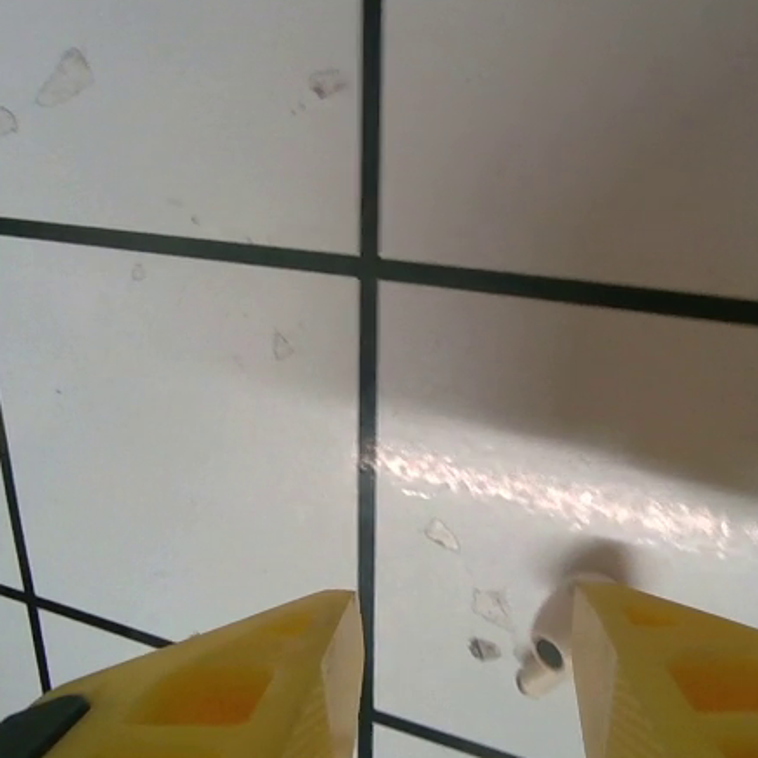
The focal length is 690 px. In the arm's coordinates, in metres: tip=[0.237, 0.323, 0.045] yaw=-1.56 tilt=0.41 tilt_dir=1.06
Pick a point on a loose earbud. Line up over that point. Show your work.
Loose earbud: at (548, 651)
Where the gripper would land: (530, 514)
Error right in the picture: about 0.004 m
Error up in the picture: about -0.029 m
Picture right, in the arm's axes = (cos(yaw), sin(yaw)) = (cos(-1.56), sin(-1.56)) = (0.011, -1.000)
Picture up, in the arm's axes = (-sin(yaw), cos(yaw)) = (1.000, 0.011)
Move = error right * picture right + error up * picture up = 0.004 * (0.011, -1.000) + (-0.029) * (1.000, 0.011) = (-0.029, -0.004) m
Target = tip + move = (0.237, 0.323) + (-0.029, -0.004) = (0.208, 0.319) m
Length of the move = sqrt((-0.029)^2 + (-0.004)^2) = 0.029 m
Already lined up (within 0.02 m)? 0.029 >= 0.02, so no
